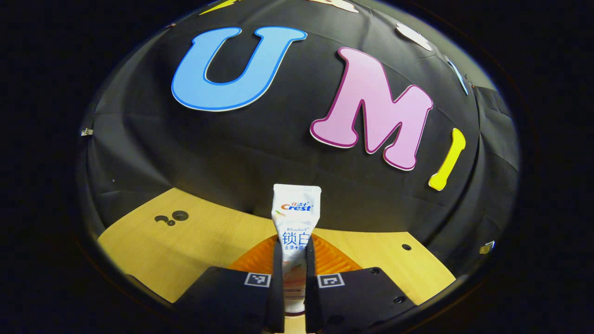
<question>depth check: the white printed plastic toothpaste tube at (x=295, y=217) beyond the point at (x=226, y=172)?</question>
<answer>No.</answer>
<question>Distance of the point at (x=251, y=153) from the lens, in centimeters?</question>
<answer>The depth is 33.4 cm.</answer>
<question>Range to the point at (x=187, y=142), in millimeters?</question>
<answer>I'd say 311 mm.</answer>
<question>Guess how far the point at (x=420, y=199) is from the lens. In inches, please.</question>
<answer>16.6 in or so.</answer>
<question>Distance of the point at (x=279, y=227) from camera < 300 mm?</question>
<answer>Yes.</answer>
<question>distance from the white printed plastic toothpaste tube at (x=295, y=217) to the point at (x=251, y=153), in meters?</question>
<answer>0.248 m or so.</answer>
